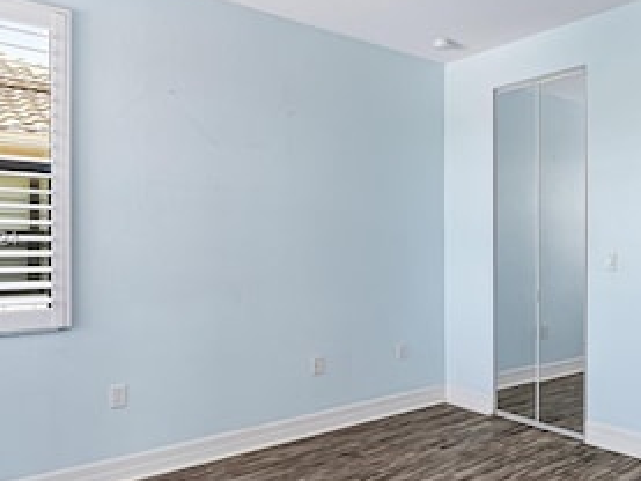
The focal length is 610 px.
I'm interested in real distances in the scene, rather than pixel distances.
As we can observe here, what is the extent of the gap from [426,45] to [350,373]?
2486 mm

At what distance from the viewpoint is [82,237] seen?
362cm

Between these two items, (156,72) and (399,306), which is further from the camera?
(399,306)

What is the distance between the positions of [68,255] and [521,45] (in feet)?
10.4

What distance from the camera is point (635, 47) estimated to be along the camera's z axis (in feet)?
11.2

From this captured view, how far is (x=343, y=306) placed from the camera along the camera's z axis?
4.44 metres

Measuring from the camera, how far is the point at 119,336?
145 inches

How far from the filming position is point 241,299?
407 centimetres

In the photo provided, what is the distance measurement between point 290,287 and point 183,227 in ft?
2.61

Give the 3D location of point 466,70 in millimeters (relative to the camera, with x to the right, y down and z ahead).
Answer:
(1189, -1367, 4760)

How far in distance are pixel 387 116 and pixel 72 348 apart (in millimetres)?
2557

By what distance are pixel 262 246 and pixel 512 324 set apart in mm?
1931

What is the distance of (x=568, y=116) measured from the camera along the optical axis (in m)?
4.10

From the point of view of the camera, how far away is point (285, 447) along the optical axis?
161 inches

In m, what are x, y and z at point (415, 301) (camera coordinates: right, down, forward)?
(0.78, 0.48, 4.79)

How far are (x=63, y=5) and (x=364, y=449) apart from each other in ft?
9.87

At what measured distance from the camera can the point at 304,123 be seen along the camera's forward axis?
4.29m

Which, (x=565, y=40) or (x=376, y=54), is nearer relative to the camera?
(x=565, y=40)

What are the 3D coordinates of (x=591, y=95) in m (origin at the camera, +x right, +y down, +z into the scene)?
(1.76, -0.95, 3.69)

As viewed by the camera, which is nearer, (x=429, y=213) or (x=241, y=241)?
(x=241, y=241)

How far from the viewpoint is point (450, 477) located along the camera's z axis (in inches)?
132
